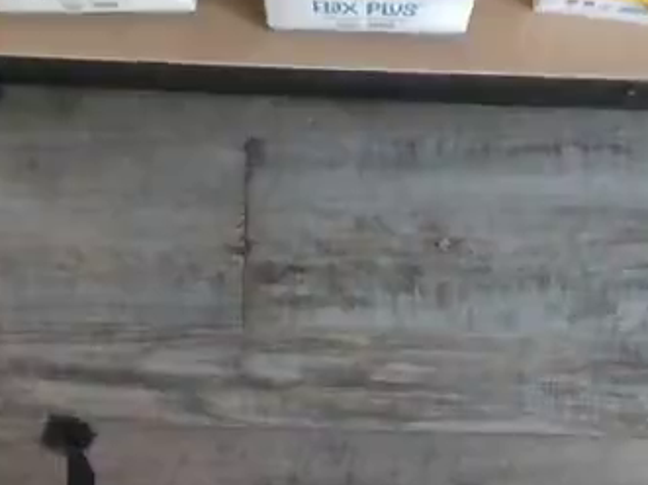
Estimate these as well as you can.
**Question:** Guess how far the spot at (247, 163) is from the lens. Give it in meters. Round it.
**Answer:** Somewhere near 0.82 meters.

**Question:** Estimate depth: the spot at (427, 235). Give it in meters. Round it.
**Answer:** Approximately 0.81 meters.

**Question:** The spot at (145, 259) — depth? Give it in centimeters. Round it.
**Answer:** Looks like 81 centimeters.

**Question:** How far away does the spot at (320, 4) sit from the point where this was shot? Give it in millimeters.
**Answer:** 704 millimeters.

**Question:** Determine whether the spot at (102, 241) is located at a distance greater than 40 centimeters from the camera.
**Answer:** yes

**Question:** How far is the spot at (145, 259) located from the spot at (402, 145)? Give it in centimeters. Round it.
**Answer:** About 19 centimeters apart.

